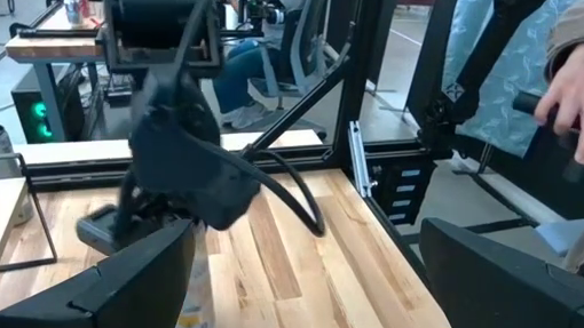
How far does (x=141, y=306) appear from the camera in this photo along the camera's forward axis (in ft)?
0.23

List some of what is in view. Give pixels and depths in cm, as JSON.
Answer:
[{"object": "held can", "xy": [196, 308], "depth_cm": 40.8}]

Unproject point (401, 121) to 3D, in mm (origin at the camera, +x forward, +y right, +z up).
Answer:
(3210, 927, 360)

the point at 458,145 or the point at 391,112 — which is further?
the point at 391,112

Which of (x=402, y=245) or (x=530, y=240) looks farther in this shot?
(x=530, y=240)

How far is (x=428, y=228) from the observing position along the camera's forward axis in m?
0.10

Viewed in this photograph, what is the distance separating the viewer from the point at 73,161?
711 mm

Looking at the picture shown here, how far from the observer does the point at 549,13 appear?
6.202ft

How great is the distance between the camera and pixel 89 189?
66.9 cm

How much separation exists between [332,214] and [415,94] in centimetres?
262.6

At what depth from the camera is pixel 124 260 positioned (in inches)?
2.99

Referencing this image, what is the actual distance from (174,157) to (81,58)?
155.8 centimetres

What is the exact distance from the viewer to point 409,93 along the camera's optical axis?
315.3 centimetres

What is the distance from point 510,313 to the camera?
73mm

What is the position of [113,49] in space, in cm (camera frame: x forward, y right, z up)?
(25.5, -12.5, 8.0)

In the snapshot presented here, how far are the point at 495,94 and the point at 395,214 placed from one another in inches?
68.33

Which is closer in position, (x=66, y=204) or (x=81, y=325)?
(x=81, y=325)

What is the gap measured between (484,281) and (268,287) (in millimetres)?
469
